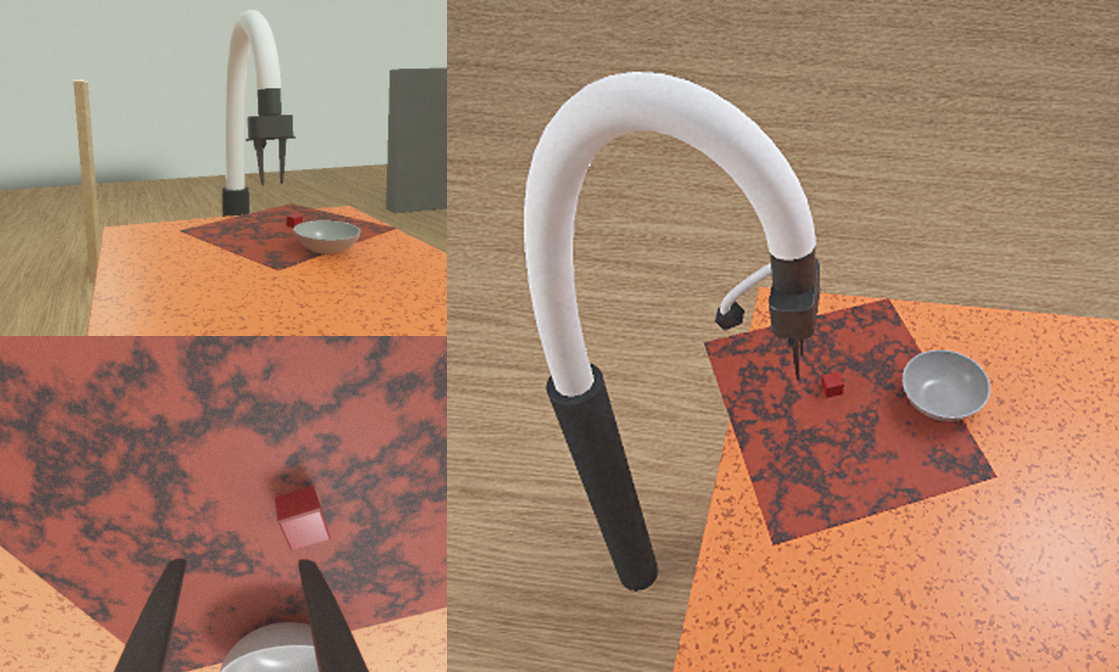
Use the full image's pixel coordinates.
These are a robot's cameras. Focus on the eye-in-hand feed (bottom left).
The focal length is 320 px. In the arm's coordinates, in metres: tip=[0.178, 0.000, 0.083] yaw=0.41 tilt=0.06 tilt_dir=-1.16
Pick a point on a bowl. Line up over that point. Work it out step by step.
Bowl: pixel (273, 671)
Where the gripper would land: (242, 443)
Offset right in the picture ≈ 0.034 m
Offset up in the picture ≈ -0.268 m
Picture right, in the arm's axes = (cos(yaw), sin(yaw)) = (cos(0.41), sin(0.41)) = (0.917, 0.399)
Picture up, in the arm's axes = (-sin(yaw), cos(yaw)) = (-0.399, 0.917)
Move = offset right × picture right + offset up × picture up = 0.034 × (0.917, 0.399) + (-0.268) × (-0.399, 0.917) = (0.138, -0.232) m
Target = tip + move = (0.178, 0.000) + (0.138, -0.232) = (0.316, -0.232) m
Length of the move = √(0.138² + (-0.232)²) = 0.270 m
Lined up to begin with (within 0.02 m)? 0.270 ≥ 0.02, so no
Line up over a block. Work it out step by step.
Block: pixel (302, 517)
Where the gripper would land: (242, 443)
Offset right in the picture ≈ 0.037 m
Offset up in the picture ≈ -0.037 m
Picture right, in the arm's axes = (cos(yaw), sin(yaw)) = (cos(0.41), sin(0.41)) = (0.917, 0.399)
Picture up, in the arm's axes = (-sin(yaw), cos(yaw)) = (-0.399, 0.917)
Move = offset right × picture right + offset up × picture up = 0.037 × (0.917, 0.399) + (-0.037) × (-0.399, 0.917) = (0.049, -0.019) m
Target = tip + move = (0.178, 0.000) + (0.049, -0.019) = (0.227, -0.019) m
Length of the move = √(0.049² + (-0.019)²) = 0.053 m
Lined up to begin with (within 0.02 m)? 0.053 ≥ 0.02, so no
